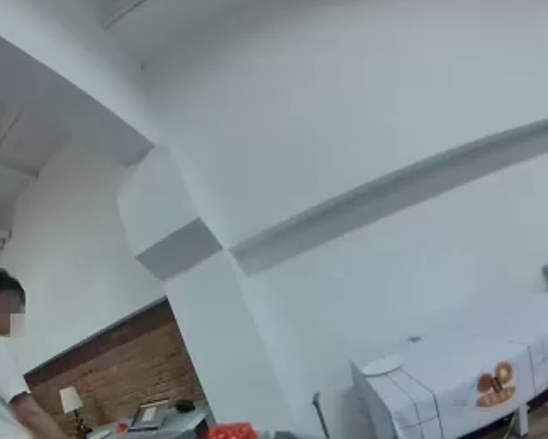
[INFO] farther of the surface at (367, 268) and the white plate at (382, 370): The surface at (367, 268)
[INFO] the white checked cloth at (464, 360) depth from viewpoint: 1.9 feet
[INFO] Distance (the white checked cloth at (464, 360), the surface at (414, 416)): 0.8 feet
[INFO] distant one of the surface at (414, 416), the surface at (370, 285): The surface at (370, 285)
[INFO] measured distance the surface at (370, 285) to the white plate at (382, 370): 1.7 feet
[INFO] depth to the surface at (240, 165): 4.5 feet
